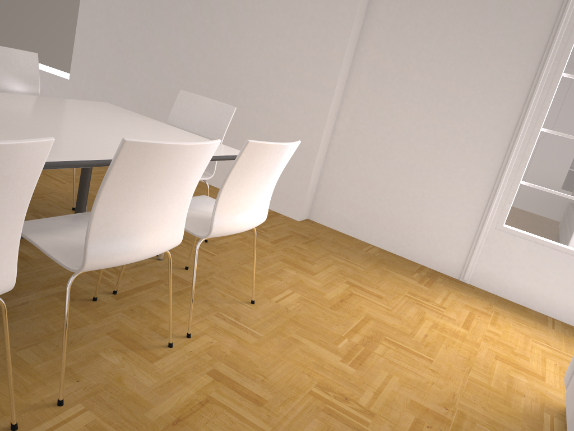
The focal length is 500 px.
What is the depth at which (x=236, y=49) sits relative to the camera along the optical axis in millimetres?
4567

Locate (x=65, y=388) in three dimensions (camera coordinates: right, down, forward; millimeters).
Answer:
(-771, 638, 1734)

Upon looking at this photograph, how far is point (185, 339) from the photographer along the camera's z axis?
221cm

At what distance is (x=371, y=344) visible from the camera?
261 cm

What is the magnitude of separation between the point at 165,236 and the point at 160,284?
0.88 metres

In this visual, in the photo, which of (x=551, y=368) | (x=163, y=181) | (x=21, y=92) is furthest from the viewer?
(x=21, y=92)

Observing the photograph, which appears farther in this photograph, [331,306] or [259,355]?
[331,306]

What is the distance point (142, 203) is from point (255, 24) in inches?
127

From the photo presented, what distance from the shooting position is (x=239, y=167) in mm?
2082

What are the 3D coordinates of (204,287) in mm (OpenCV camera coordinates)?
(-455, 454, 2736)

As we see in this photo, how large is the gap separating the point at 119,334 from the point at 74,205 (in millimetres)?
1498

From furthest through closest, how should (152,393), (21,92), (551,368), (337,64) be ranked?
(337,64)
(21,92)
(551,368)
(152,393)

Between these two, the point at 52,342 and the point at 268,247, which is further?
the point at 268,247

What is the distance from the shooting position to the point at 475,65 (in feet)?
12.4

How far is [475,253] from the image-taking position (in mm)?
3901

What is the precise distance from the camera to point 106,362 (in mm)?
1922

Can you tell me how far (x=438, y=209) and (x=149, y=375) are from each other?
2.83m

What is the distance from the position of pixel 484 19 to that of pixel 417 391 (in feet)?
9.22

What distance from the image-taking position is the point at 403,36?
4.02 meters

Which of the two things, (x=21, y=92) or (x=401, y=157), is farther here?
(x=401, y=157)

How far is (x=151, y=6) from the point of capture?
4.98 m

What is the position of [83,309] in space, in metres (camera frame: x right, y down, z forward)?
(-0.91, 0.47, 2.23)

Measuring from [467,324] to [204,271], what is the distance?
170 centimetres
